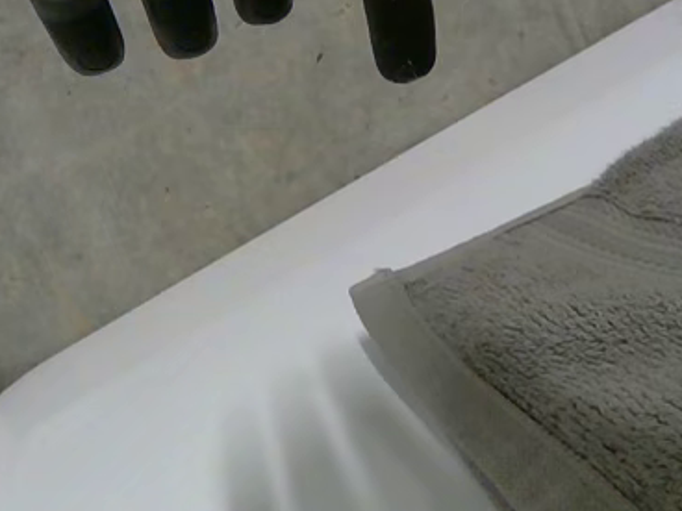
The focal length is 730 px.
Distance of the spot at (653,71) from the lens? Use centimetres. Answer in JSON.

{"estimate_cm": 45.9}

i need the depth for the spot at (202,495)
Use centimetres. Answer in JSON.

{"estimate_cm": 27.1}

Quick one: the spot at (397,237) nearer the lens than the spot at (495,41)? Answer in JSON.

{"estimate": true}

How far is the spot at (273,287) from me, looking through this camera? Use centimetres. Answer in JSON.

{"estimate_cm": 45.1}

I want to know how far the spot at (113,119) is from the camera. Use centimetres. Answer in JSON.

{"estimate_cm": 56.1}

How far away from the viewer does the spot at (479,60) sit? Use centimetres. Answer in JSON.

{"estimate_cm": 60.1}

